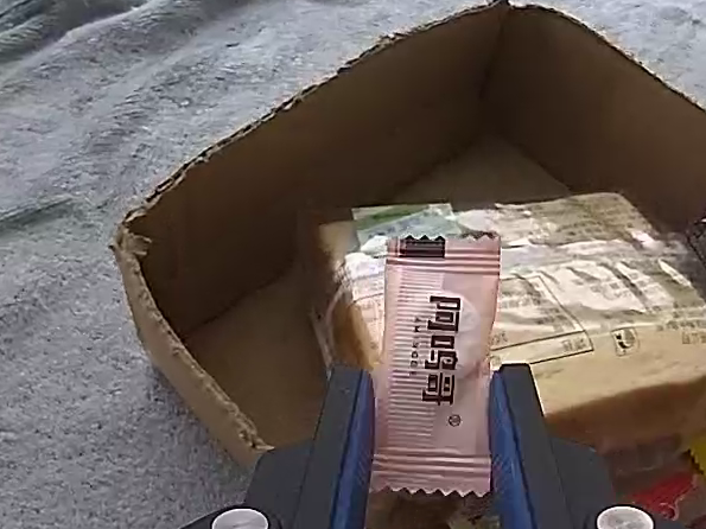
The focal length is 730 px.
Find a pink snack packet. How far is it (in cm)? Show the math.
Position in the image: (441, 280)
Edges: (430, 490), (441, 237)
Span in pixels = sqrt((441 - 430)^2 + (490 - 237)^2) = 253 px
True span: about 4.8 cm
Distance from the camera = focal length * true span / span in pixels = 730 * 4.8 / 253 = 13.8 cm
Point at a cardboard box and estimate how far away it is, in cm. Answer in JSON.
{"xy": [494, 103], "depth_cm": 27.3}
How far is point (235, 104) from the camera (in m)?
0.276
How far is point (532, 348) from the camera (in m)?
0.168
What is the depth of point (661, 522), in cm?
7.8
